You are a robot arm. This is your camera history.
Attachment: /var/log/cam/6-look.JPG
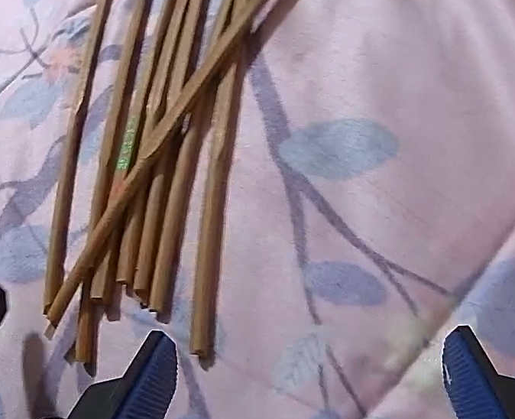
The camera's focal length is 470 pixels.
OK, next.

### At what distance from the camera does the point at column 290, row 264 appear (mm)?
161

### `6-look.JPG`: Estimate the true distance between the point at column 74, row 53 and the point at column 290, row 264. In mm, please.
174

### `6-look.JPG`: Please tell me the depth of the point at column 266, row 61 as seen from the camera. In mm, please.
201

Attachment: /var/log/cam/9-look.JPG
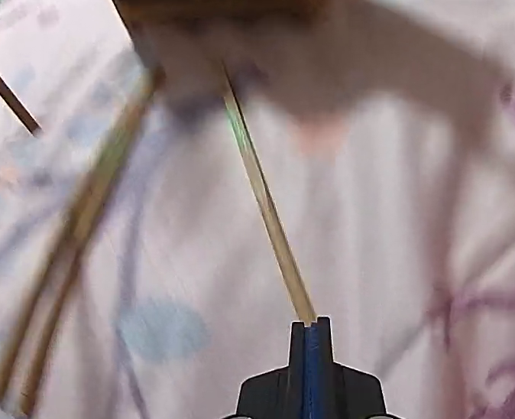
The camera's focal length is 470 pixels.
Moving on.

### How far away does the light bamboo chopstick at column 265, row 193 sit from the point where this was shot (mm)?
206

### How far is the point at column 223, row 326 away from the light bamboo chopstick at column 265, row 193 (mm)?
62

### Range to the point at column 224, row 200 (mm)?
210

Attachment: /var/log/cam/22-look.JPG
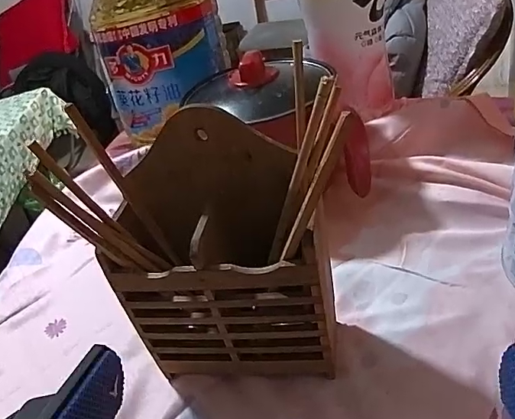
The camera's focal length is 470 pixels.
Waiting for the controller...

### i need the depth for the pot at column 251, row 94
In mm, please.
464

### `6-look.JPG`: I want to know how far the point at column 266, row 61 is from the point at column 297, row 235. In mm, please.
84

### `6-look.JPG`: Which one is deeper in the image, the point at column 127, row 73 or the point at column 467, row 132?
point at column 127, row 73

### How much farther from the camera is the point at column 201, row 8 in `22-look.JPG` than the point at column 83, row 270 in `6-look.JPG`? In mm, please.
364

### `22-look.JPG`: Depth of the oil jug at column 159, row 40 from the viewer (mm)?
525

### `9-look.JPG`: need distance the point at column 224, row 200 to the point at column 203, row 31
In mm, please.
141

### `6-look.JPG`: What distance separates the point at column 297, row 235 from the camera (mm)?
164

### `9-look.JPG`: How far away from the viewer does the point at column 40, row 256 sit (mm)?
225

